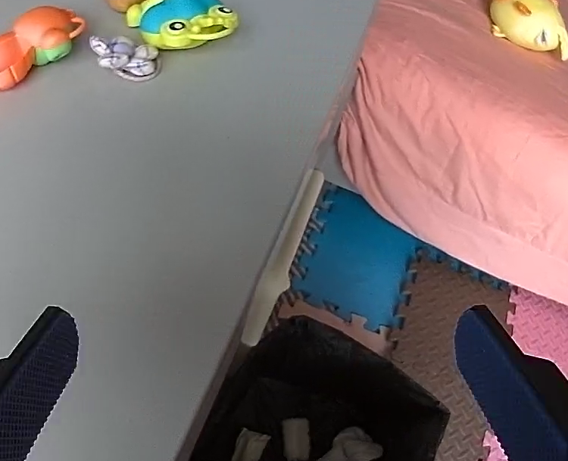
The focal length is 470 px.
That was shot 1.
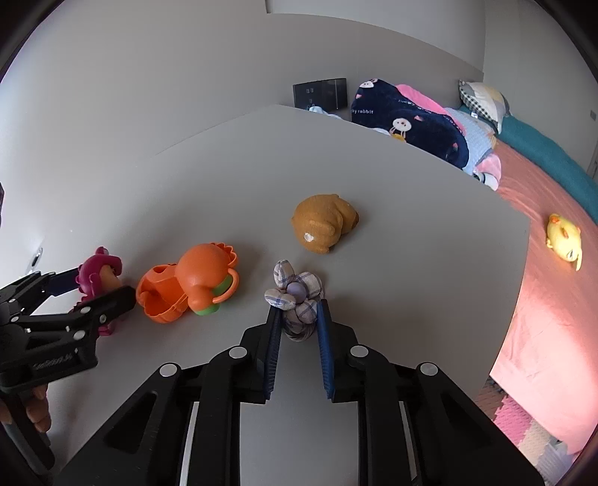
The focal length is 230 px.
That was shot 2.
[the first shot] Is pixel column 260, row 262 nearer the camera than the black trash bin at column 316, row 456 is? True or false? True.
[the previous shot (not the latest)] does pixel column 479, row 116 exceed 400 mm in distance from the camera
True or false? True.
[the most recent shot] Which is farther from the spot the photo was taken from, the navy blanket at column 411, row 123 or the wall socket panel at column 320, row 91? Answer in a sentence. Comparing how far the navy blanket at column 411, row 123 and the wall socket panel at column 320, row 91 are from the camera, the farther is the wall socket panel.
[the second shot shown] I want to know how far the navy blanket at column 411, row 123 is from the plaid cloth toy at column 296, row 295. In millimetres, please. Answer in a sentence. A string stretched from the navy blanket at column 411, row 123 to the plaid cloth toy at column 296, row 295 would measure 453 mm.
